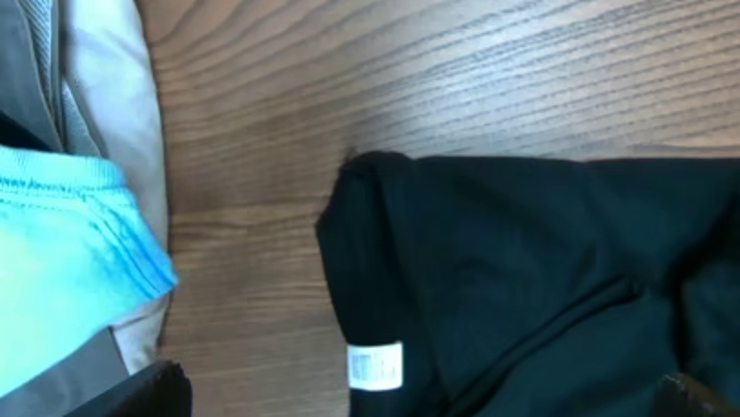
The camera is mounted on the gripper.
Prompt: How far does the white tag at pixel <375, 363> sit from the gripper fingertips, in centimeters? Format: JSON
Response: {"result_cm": 25.8}

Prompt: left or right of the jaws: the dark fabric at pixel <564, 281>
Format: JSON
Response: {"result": "right"}

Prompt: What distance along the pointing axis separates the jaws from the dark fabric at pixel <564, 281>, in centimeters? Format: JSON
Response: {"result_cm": 21.1}

